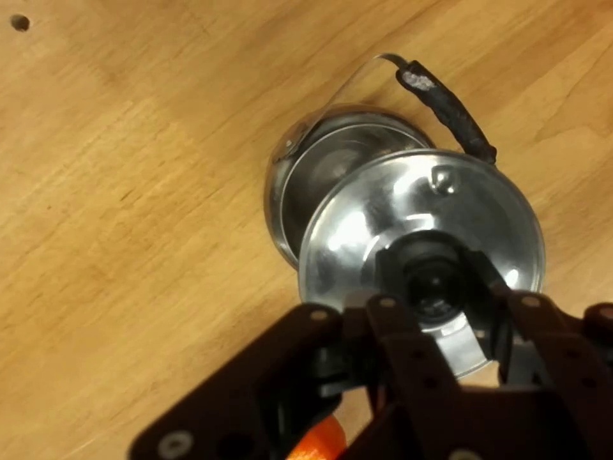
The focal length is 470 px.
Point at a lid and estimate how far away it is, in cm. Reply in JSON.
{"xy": [424, 189], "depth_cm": 17.2}
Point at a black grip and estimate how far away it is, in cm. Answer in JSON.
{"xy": [416, 78], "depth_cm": 25.3}
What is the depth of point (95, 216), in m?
0.31
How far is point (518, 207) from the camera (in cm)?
18.0
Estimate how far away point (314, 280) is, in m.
0.18
